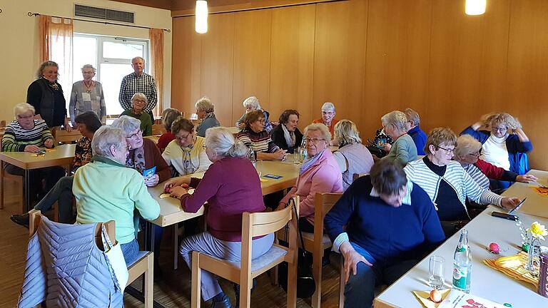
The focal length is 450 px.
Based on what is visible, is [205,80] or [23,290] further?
[205,80]

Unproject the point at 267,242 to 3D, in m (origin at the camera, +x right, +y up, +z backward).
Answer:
(-0.04, -0.52, -2.62)

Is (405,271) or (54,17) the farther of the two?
(54,17)

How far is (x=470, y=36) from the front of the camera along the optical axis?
217 inches

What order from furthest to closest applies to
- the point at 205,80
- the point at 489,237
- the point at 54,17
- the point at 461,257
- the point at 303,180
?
the point at 205,80, the point at 54,17, the point at 303,180, the point at 489,237, the point at 461,257

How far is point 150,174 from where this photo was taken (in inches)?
119

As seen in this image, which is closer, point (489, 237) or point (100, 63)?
point (489, 237)

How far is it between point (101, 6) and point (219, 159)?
6333 mm

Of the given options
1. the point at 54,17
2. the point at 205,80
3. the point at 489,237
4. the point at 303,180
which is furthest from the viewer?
the point at 205,80

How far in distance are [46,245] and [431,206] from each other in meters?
1.85

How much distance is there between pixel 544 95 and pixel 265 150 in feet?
10.6

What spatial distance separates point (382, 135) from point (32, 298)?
179 inches

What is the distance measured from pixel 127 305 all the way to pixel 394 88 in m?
4.58

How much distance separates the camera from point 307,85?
7.12 m

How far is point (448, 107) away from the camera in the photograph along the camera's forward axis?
226 inches

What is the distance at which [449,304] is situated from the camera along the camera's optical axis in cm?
153

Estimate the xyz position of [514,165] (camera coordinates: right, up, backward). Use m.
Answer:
(2.33, -0.11, -4.38)

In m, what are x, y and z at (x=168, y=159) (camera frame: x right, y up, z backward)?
(-0.85, -0.04, -3.63)

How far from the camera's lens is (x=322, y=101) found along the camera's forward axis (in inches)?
274

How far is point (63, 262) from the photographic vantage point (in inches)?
78.4

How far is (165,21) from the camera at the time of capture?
28.7ft

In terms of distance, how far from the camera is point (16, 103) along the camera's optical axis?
703 cm

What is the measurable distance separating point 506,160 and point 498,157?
95 mm
